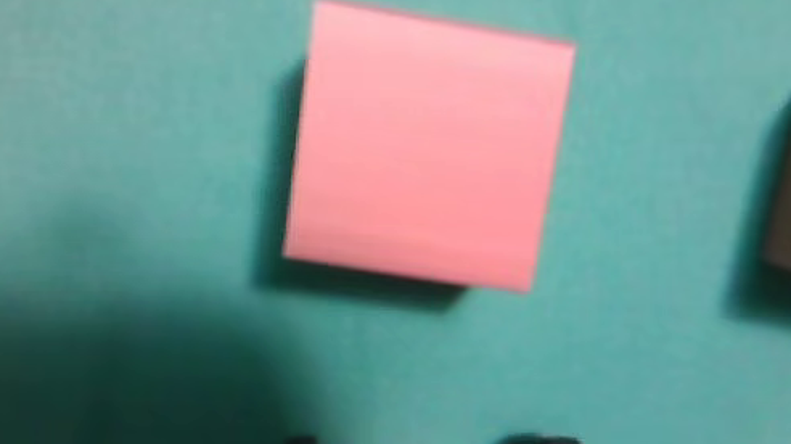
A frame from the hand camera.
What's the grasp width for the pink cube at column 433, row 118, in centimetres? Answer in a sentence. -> The pink cube at column 433, row 118 is approximately 2.9 cm in width.
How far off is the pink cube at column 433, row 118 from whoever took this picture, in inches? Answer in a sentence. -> In camera coordinates, the pink cube at column 433, row 118 has a depth of 3.5 in.
